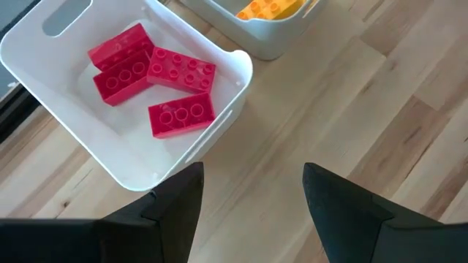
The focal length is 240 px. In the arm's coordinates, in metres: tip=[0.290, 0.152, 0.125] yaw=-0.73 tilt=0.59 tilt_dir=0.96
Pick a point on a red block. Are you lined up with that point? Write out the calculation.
Red block: at (183, 115)
Spot straight below the gripper: (257, 183)
Error right in the picture ≈ -0.075 m
Error up in the picture ≈ 0.069 m
Picture right, in the arm's axes = (cos(yaw), sin(yaw)) = (cos(-0.73), sin(-0.73)) = (0.745, -0.667)
Picture up, in the arm's axes = (-sin(yaw), cos(yaw)) = (0.667, 0.745)
Move = error right × picture right + error up × picture up = -0.075 × (0.745, -0.667) + 0.069 × (0.667, 0.745) = (-0.010, 0.101) m
Target = tip + move = (0.290, 0.152) + (-0.010, 0.101) = (0.280, 0.253) m
Length of the move = √((-0.010)² + 0.101²) = 0.101 m
Lined up (within 0.02 m)? 0.101 ≥ 0.02, so no
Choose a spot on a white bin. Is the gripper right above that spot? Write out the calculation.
White bin: at (46, 59)
Spot straight below the gripper: (257, 183)
Error right in the picture ≈ -0.219 m
Error up in the picture ≈ 0.128 m
Picture right, in the arm's axes = (cos(yaw), sin(yaw)) = (cos(-0.73), sin(-0.73)) = (0.745, -0.667)
Picture up, in the arm's axes = (-sin(yaw), cos(yaw)) = (0.667, 0.745)
Move = error right × picture right + error up × picture up = -0.219 × (0.745, -0.667) + 0.128 × (0.667, 0.745) = (-0.078, 0.241) m
Target = tip + move = (0.290, 0.152) + (-0.078, 0.241) = (0.212, 0.393) m
Length of the move = √((-0.078)² + 0.241²) = 0.253 m
Lined up (within 0.02 m)? 0.253 ≥ 0.02, so no
